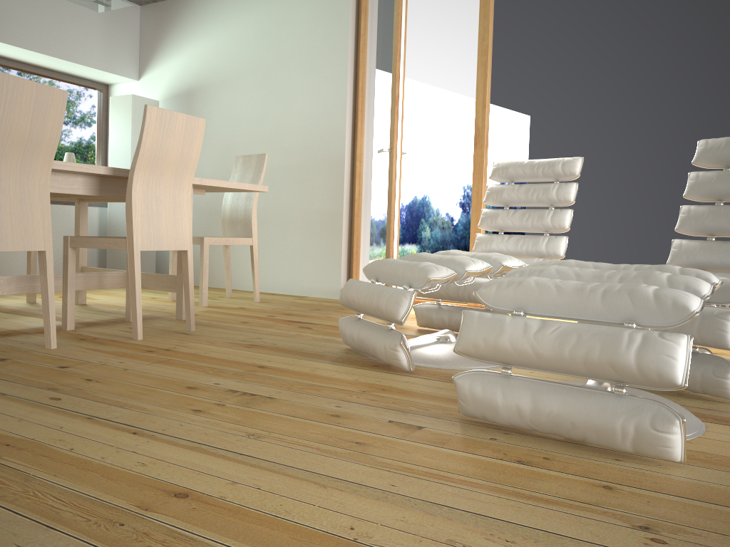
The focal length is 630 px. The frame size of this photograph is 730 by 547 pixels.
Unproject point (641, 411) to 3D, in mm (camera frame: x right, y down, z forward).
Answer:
(621, 352, 1417)

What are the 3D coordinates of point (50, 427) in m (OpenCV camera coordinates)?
(-0.77, 0.42, 1.54)

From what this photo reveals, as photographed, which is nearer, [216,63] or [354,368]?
[354,368]

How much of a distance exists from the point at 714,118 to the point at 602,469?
291 centimetres

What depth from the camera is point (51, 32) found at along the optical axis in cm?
491

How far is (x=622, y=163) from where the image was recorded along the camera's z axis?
3.82m

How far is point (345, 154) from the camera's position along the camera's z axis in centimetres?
461

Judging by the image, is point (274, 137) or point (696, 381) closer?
point (696, 381)

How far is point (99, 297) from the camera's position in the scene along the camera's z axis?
4.28 m

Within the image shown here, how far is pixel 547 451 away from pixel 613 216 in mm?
2690

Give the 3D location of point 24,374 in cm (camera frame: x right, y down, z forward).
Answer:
(-111, 39, 206)

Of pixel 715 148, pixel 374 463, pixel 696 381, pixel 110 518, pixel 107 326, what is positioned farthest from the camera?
pixel 107 326

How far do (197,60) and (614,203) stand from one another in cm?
352

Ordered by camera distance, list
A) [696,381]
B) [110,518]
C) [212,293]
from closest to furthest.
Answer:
[110,518] → [696,381] → [212,293]

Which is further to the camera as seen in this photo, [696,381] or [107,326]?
[107,326]

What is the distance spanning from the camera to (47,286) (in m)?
2.49

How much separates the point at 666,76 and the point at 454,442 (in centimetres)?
305

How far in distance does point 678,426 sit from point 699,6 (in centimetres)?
311

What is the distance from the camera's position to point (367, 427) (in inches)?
64.1

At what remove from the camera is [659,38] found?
371 cm

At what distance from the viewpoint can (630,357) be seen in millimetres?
1415

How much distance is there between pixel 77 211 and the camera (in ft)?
12.6

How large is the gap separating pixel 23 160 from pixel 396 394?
164 cm
